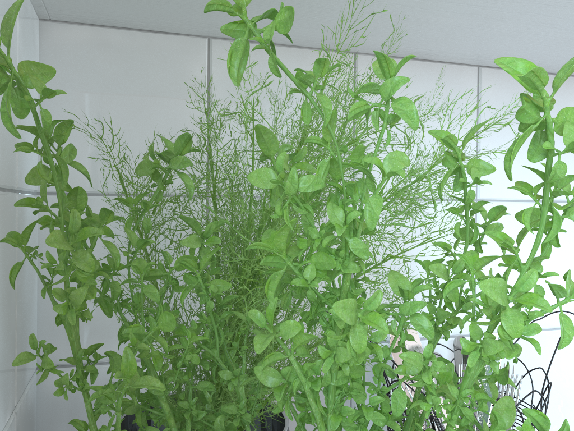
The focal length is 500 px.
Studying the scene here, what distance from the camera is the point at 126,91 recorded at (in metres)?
0.55

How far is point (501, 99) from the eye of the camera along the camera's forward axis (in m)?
0.70

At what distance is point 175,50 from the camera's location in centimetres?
57

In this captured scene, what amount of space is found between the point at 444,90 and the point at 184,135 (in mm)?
545

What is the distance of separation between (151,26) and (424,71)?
355mm

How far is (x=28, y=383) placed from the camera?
494mm

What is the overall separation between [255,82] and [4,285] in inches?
13.8

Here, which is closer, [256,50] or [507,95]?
[256,50]

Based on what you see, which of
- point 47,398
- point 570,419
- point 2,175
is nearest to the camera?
point 2,175

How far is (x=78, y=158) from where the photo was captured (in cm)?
54

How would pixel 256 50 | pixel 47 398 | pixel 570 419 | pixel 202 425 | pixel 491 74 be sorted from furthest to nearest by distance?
1. pixel 570 419
2. pixel 491 74
3. pixel 256 50
4. pixel 47 398
5. pixel 202 425

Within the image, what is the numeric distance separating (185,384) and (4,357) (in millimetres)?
147

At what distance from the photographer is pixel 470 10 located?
19.5 inches

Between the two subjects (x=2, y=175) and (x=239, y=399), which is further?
(x=2, y=175)

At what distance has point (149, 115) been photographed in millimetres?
561

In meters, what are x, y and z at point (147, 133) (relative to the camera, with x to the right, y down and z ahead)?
(-0.14, -0.09, 0.56)

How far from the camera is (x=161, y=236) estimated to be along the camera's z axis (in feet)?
1.86

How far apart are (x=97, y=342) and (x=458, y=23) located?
0.52 metres

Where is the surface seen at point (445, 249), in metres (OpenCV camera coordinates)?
(0.07, 0.02, 0.21)

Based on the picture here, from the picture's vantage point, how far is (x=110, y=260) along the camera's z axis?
19 centimetres

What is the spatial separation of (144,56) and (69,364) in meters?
0.35

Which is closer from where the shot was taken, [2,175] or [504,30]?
[2,175]

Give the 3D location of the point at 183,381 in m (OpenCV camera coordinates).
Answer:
(-0.04, 0.07, 0.20)
